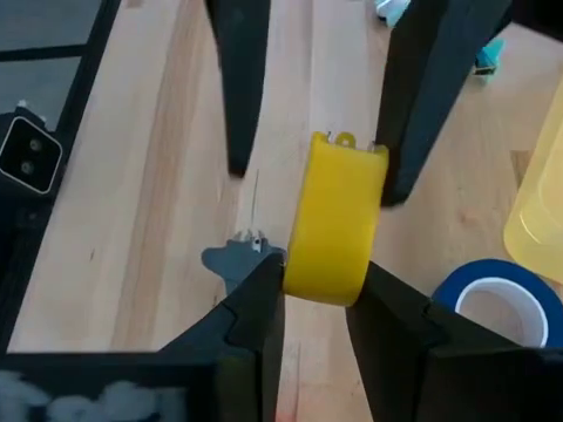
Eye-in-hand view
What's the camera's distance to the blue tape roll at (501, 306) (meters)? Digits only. 0.208
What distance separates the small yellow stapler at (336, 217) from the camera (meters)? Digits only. 0.082
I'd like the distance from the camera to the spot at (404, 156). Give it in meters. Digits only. 0.081
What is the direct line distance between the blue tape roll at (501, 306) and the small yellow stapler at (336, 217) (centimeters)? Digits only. 17.4
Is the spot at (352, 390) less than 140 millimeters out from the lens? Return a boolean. False
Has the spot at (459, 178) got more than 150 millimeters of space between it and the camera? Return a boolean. True
